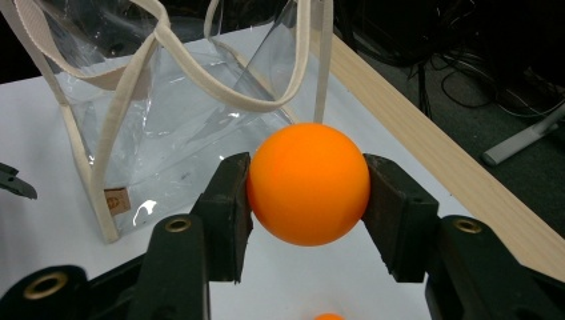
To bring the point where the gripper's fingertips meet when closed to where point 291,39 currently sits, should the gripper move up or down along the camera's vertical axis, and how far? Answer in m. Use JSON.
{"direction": "up", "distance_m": 0.097}

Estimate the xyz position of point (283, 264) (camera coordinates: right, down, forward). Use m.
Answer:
(0.001, 0.101, 0.279)

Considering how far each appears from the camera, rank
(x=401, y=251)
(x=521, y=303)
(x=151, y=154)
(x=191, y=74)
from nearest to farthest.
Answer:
(x=521, y=303) → (x=401, y=251) → (x=191, y=74) → (x=151, y=154)

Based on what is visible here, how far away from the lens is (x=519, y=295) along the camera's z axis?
48mm

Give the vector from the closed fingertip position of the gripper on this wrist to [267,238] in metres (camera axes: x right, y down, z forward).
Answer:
(-0.024, 0.073, 0.180)

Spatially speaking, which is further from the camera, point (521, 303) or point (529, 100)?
point (529, 100)

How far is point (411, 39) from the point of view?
1.47m

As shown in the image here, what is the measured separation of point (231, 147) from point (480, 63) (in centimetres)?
180.3

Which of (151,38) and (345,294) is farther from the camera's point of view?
(345,294)

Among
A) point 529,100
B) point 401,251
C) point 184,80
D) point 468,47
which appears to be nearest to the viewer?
point 401,251

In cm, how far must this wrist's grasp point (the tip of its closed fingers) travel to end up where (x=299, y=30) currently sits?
12.7

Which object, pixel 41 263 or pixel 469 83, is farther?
pixel 469 83

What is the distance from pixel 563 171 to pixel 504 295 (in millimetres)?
1665

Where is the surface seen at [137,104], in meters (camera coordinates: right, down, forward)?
(-0.102, -0.039, 0.204)

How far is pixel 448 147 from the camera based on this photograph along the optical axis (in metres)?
0.42

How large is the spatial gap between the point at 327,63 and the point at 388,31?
4.873 ft

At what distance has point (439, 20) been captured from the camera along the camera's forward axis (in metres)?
1.47

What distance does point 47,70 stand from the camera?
30.3 centimetres

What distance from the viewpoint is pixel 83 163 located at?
0.31 meters

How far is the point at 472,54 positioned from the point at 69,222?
202.9 cm

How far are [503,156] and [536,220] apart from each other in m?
1.05

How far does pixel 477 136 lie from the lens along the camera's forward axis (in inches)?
51.44

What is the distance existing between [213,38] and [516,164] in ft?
4.56

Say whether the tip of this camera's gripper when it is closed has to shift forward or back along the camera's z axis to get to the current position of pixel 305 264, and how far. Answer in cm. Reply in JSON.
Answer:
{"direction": "forward", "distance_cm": 16.9}

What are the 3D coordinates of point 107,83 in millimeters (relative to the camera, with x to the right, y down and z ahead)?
(-128, -56, 211)

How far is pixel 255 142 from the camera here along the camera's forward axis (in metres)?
0.36

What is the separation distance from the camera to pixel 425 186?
0.35 m
